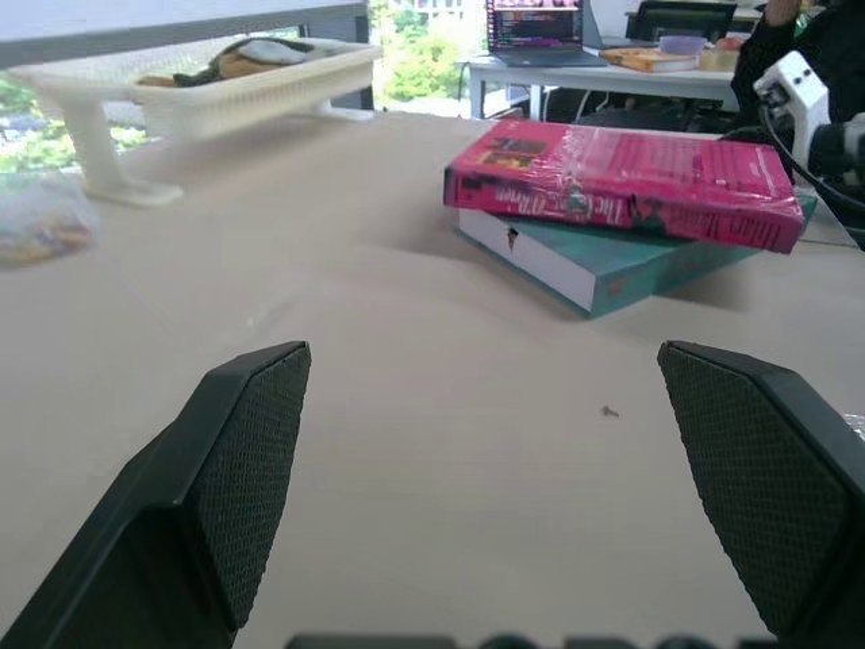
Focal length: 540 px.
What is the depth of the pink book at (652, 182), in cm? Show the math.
Physical size ≈ 21.8 cm
Edge pixels: (460, 156), (796, 202)
Size in the image = √((796 - 460)² + (202 - 156)²) = 339 px
Distance from the camera = focal length × physical size / size in the image = 540 × 21.8 / 339 = 34.7 cm
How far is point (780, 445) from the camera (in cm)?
6.8
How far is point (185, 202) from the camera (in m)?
0.484
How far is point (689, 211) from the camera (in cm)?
32.7
